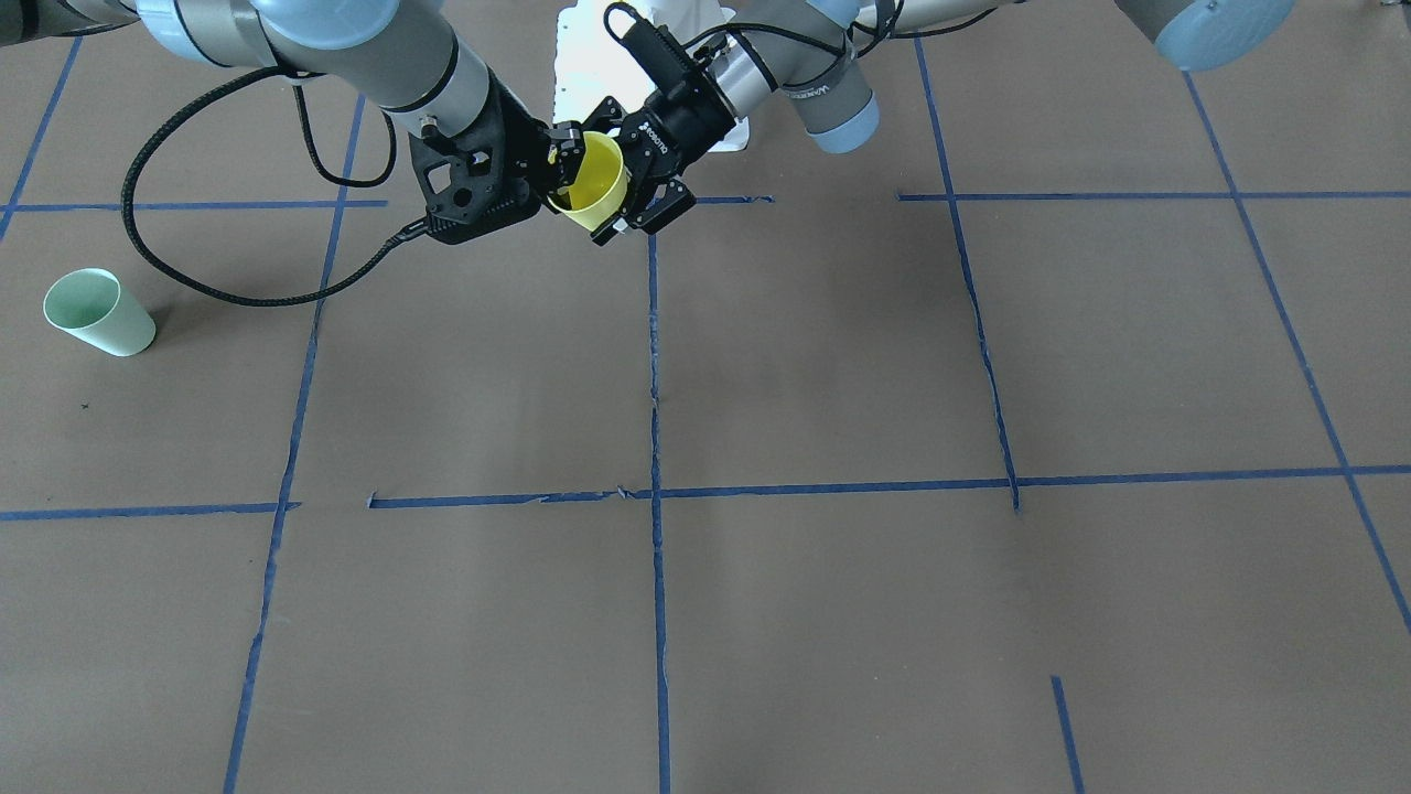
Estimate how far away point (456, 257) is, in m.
0.956
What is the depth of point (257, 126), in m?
1.013
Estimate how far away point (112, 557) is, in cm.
78.2
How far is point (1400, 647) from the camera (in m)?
0.801
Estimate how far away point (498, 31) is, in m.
1.112
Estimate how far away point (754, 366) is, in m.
0.906
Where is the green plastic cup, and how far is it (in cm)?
(92, 302), 85.0 cm
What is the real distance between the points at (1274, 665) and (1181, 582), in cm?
11.4
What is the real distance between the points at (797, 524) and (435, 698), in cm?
40.4
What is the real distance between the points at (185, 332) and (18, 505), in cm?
23.9
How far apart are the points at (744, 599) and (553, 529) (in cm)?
21.5
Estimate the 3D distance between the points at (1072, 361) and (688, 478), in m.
0.490
